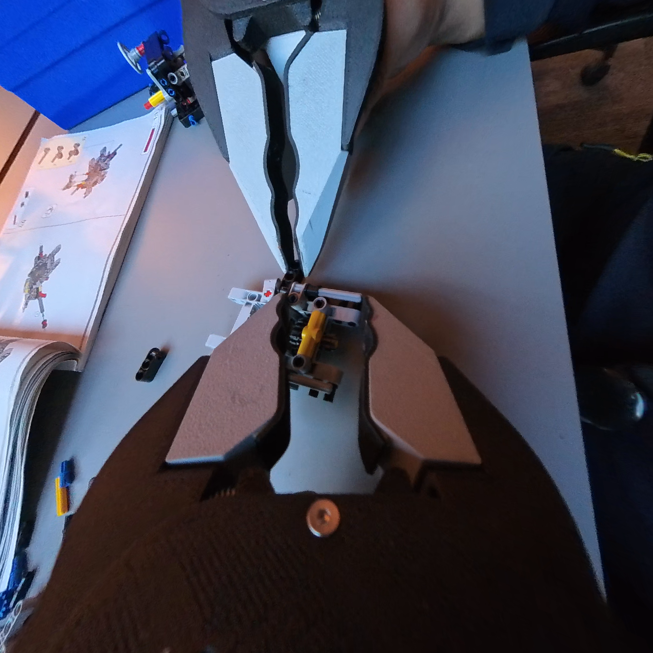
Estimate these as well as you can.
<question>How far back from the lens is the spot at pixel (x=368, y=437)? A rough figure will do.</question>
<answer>approximately 7 cm</answer>
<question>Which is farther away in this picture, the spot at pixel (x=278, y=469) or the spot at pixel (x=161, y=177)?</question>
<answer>the spot at pixel (x=161, y=177)</answer>
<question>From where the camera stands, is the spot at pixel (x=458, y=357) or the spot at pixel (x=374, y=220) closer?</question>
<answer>the spot at pixel (x=458, y=357)</answer>
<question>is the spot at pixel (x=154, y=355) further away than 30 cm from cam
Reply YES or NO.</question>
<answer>NO</answer>
